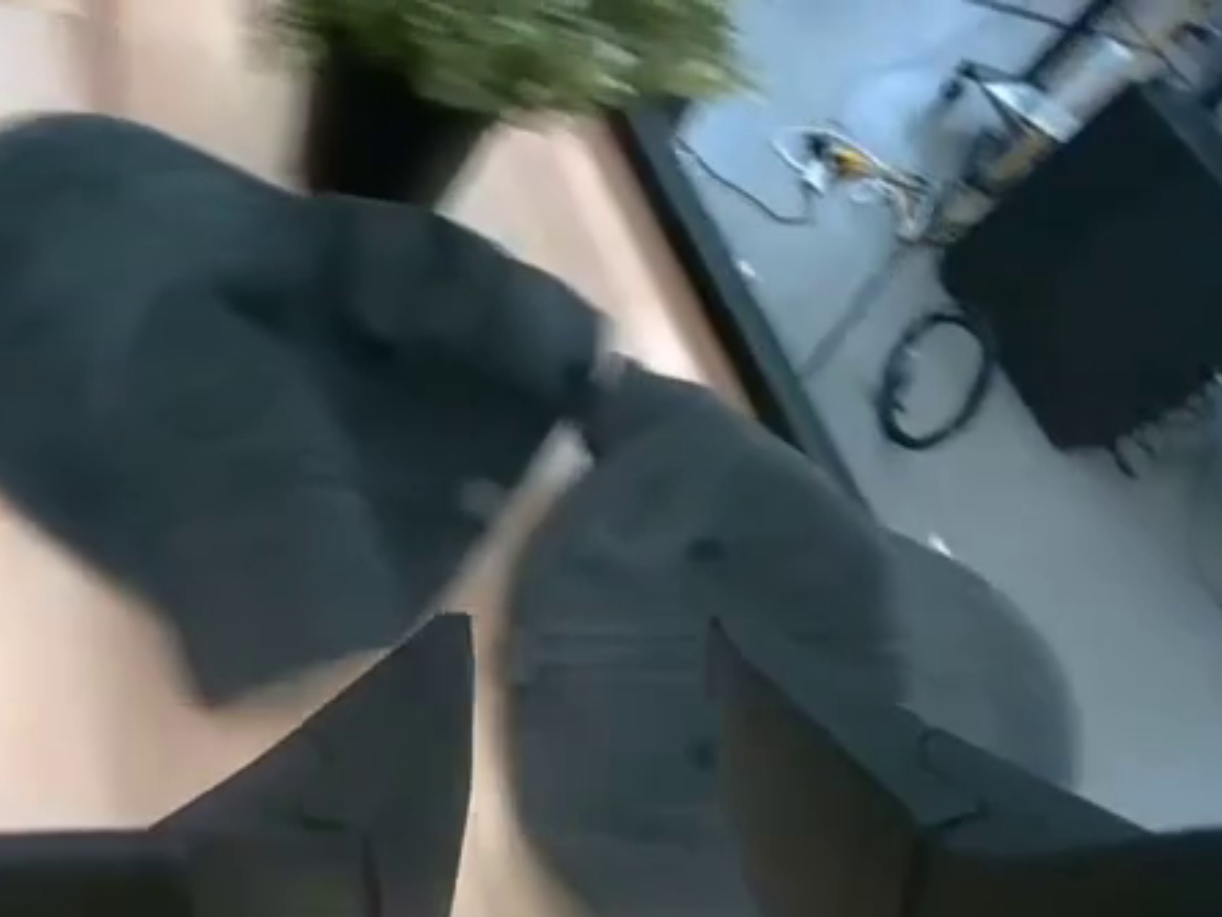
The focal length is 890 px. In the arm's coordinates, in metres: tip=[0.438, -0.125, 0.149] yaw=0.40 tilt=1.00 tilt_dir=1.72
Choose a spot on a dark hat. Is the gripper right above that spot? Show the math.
Dark hat: pixel (251, 374)
Going straight down, the gripper lands at: (323, 888)
Gap right in the picture ~ -0.048 m
Gap up in the picture ~ 0.123 m
Picture right, in the arm's axes = (cos(yaw), sin(yaw)) = (cos(0.40), sin(0.40)) = (0.921, 0.389)
Picture up, in the arm's axes = (-sin(yaw), cos(yaw)) = (-0.389, 0.921)
Move = gap right * picture right + gap up * picture up = -0.048 * (0.921, 0.389) + 0.123 * (-0.389, 0.921) = (-0.092, 0.095) m
New position = tip + move = (0.438, -0.125) + (-0.092, 0.095) = (0.346, -0.030) m
Distance to move = sqrt((-0.092)**2 + 0.095**2) = 0.132 m
Lined up (within 0.02 m)? 0.132 >= 0.02, so no
